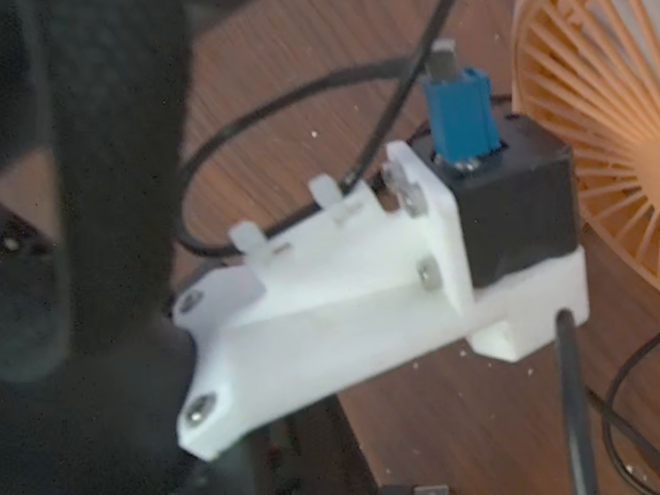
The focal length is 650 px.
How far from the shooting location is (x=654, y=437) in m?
0.203

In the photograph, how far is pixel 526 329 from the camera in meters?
0.147

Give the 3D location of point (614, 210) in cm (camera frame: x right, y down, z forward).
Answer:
(8.8, -1.1, 19.2)

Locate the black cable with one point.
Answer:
[575,421]

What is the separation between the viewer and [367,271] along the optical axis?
145mm

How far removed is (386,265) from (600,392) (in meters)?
0.122

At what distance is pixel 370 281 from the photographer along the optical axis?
146 millimetres

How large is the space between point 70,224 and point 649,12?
0.111m

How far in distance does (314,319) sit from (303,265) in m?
0.011

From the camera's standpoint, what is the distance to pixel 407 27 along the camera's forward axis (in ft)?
1.168

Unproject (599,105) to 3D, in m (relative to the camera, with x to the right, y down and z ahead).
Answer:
(0.069, -0.035, 0.160)

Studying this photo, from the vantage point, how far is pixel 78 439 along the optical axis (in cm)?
13.4

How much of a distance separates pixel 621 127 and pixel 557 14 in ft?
0.105

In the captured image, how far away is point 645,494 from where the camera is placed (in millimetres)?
197

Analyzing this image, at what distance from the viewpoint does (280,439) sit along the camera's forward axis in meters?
0.139
